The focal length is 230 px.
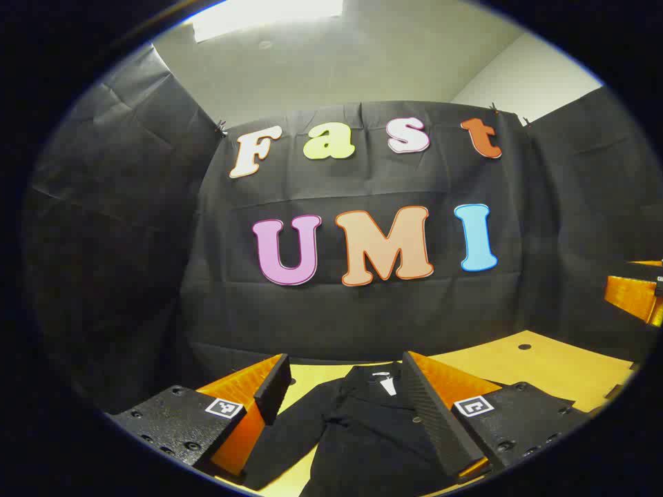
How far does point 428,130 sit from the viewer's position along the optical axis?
2.614 feet

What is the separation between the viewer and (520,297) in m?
0.573

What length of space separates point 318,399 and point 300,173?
36.88 inches

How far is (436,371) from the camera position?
0.304 ft

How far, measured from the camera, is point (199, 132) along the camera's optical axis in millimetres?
856

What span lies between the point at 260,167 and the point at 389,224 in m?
0.693

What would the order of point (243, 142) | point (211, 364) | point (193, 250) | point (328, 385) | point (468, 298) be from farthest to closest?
1. point (243, 142)
2. point (193, 250)
3. point (211, 364)
4. point (468, 298)
5. point (328, 385)

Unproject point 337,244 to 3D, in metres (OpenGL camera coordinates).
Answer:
(0.021, 0.018, -0.787)

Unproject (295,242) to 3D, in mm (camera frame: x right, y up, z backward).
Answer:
(-137, 25, -831)

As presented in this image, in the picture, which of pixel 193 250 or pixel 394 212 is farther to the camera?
pixel 193 250

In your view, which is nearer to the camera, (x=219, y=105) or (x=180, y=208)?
(x=180, y=208)

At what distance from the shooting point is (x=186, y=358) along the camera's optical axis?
693 millimetres

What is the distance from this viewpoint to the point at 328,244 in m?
0.794

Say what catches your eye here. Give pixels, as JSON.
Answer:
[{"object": "black garment", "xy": [361, 428]}, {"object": "yellow table", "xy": [527, 362]}]

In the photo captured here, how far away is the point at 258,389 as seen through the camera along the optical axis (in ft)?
0.272

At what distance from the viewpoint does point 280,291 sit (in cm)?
79.7

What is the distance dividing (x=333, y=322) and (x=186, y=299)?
2.171 feet

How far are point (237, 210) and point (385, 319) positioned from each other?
827 millimetres
